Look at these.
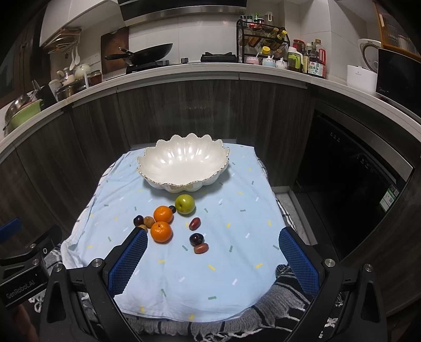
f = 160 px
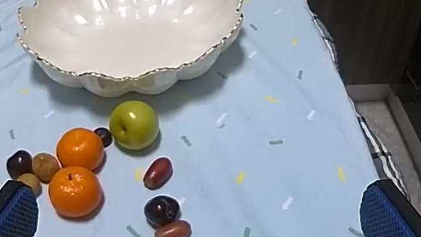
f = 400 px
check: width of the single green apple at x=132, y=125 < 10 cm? yes
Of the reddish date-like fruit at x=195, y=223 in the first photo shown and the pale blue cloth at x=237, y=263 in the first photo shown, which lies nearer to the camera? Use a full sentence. Between the reddish date-like fruit at x=195, y=223 in the first photo shown and the pale blue cloth at x=237, y=263 in the first photo shown, the one more in the foreground is the pale blue cloth.
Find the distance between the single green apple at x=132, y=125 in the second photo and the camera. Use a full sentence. Seen from the camera, the single green apple at x=132, y=125 in the second photo lies at a depth of 37.1 cm.
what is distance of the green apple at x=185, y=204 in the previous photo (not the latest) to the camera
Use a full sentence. The distance from the camera to the green apple at x=185, y=204 in the previous photo (not the latest) comes out to 36.9 cm.
